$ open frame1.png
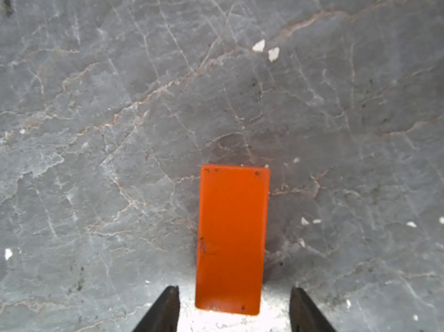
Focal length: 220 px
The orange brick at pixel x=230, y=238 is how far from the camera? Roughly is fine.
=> 9 centimeters
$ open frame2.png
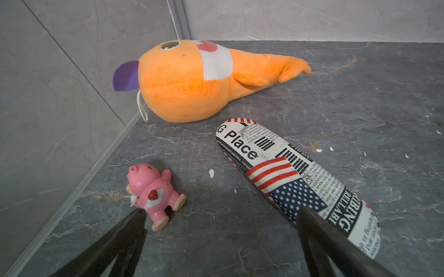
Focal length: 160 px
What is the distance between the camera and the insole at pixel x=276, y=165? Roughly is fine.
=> 14 centimeters
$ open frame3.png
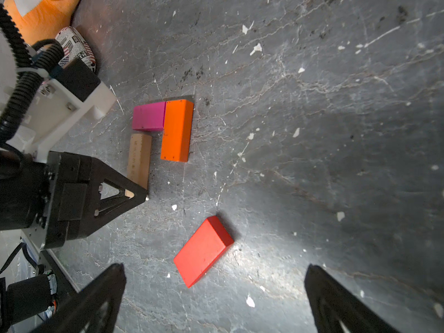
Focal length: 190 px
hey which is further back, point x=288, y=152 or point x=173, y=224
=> point x=173, y=224
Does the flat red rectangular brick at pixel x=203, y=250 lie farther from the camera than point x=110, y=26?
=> no
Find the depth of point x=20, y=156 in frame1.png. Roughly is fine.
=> 12 centimeters
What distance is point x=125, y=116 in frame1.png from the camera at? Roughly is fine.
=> 11 centimeters
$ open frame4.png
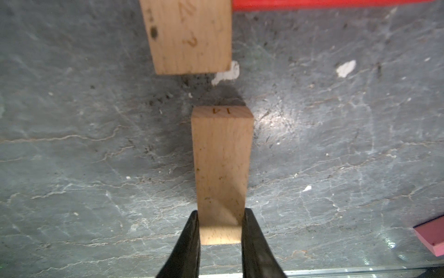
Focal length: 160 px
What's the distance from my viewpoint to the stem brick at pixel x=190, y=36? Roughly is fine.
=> 5 centimeters
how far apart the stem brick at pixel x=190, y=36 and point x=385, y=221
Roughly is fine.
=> 20 centimeters
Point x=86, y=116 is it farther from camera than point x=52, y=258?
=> no
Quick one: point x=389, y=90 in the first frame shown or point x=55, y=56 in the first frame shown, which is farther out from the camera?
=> point x=55, y=56 in the first frame shown
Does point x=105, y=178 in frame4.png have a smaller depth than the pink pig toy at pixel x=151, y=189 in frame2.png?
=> yes
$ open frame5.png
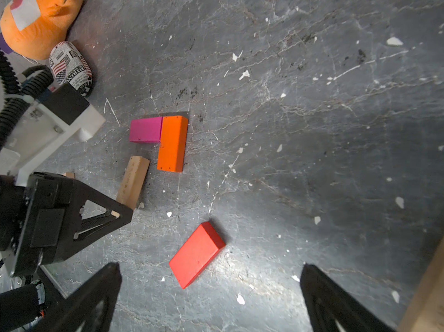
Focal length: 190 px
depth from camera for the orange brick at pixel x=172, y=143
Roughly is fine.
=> 21 centimeters
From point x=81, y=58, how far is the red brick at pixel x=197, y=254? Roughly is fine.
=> 41 centimeters
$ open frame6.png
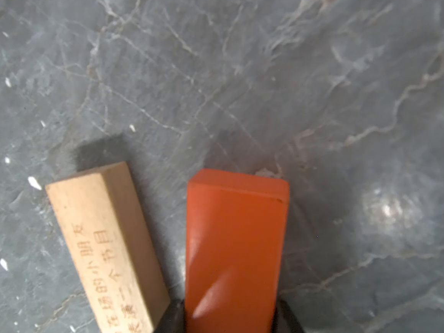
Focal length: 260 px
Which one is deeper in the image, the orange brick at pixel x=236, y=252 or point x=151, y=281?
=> point x=151, y=281
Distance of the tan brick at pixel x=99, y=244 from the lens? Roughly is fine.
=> 9 centimeters
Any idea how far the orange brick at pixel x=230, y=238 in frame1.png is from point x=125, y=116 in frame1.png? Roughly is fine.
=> 8 centimeters
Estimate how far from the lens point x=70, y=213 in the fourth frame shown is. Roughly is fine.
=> 10 centimeters
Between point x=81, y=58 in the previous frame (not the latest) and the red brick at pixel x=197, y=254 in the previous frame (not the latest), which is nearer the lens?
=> the red brick at pixel x=197, y=254 in the previous frame (not the latest)
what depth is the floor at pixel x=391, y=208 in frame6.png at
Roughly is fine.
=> 8 centimeters
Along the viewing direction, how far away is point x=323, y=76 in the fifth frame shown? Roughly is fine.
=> 16 centimeters
